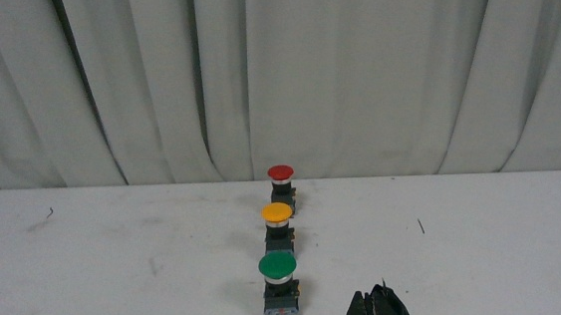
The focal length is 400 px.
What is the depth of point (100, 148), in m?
0.67
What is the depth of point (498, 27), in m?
0.56
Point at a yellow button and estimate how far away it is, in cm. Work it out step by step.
Position in the image: (275, 212)
Endpoints: (261, 212), (292, 212)
Apparent size = 292 − 261 = 31 px
Physical size ≈ 3.8 cm
Depth = focal length × physical size / apparent size = 400 × 3.8 / 31 = 49.0 cm
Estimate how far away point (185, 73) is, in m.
0.59
